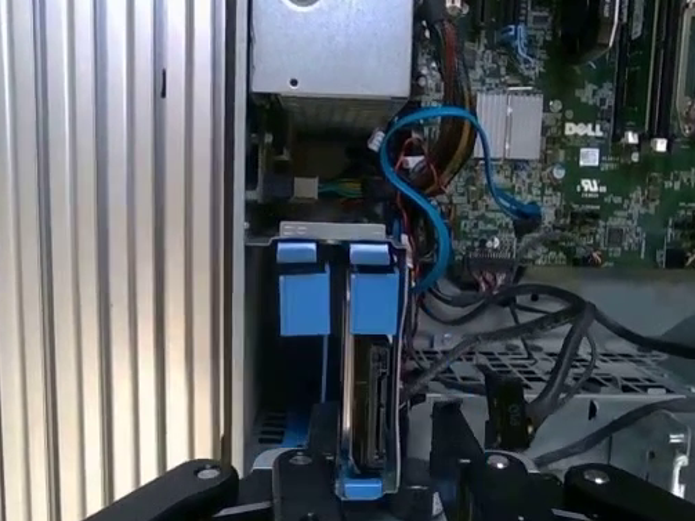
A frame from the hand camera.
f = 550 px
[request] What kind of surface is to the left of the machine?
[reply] A ridged, silvery metal surface
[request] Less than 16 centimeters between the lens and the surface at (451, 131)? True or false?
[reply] false
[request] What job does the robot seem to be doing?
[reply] Working on or disassembling a desktop computer
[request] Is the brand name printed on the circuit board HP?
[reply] No, it says Dell
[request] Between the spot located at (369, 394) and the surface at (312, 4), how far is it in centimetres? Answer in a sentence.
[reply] The direct distance between the surface at (312, 4) and the spot located at (369, 394) works out to 16.3 centimeters.
